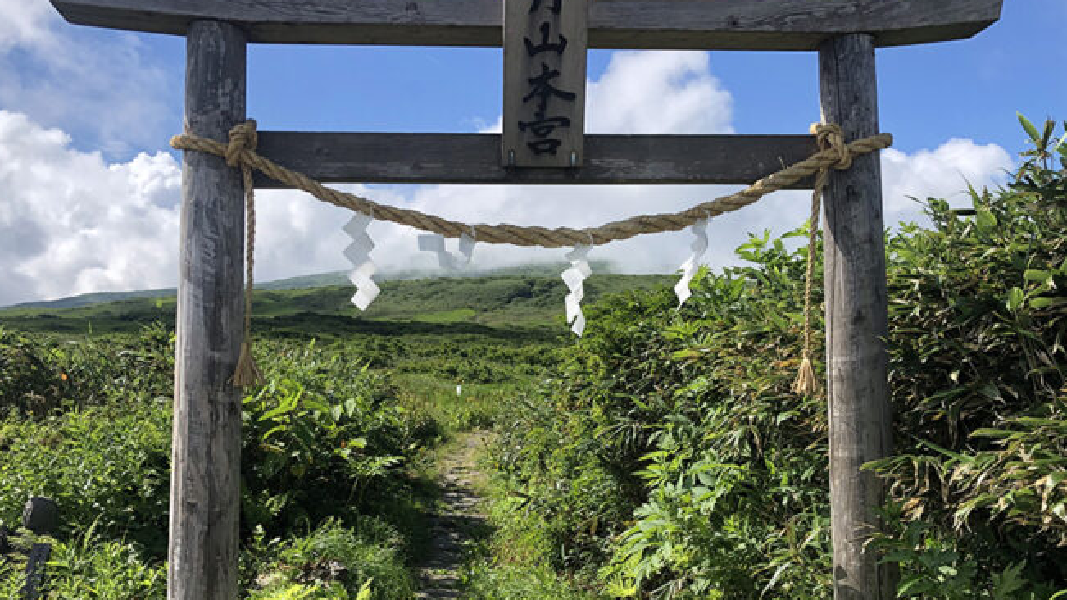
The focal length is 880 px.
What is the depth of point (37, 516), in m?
6.895
